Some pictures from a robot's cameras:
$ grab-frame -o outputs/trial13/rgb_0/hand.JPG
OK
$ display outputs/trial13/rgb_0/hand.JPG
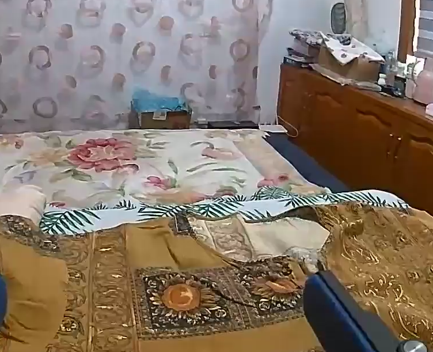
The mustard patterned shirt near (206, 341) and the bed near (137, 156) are 1.09 meters apart.
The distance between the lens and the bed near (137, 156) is 1.31 meters.
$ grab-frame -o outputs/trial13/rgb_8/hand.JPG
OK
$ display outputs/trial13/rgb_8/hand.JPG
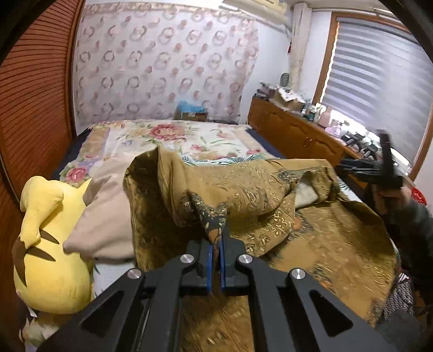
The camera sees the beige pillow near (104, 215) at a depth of 0.18 meters.
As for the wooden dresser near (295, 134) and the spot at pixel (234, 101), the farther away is the spot at pixel (234, 101).
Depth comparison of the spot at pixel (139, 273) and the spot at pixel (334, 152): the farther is the spot at pixel (334, 152).
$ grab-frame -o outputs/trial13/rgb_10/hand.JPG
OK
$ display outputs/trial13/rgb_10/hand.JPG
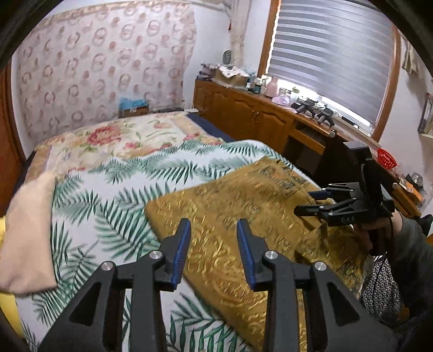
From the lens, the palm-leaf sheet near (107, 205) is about 0.24 meters away.
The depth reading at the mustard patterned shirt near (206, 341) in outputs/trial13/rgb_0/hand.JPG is 0.28 meters.
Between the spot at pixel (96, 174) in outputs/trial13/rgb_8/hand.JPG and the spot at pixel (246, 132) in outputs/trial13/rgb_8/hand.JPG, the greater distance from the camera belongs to the spot at pixel (246, 132) in outputs/trial13/rgb_8/hand.JPG.
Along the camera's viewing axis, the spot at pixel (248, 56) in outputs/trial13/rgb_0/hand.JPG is 2.26 meters out.
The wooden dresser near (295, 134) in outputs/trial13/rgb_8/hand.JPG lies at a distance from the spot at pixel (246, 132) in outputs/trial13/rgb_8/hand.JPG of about 0.58 meters.
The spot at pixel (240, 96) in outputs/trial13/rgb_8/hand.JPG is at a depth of 2.12 meters.
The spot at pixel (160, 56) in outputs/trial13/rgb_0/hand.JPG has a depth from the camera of 2.10 meters.
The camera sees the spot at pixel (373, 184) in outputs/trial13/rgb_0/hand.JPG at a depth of 1.69 meters.
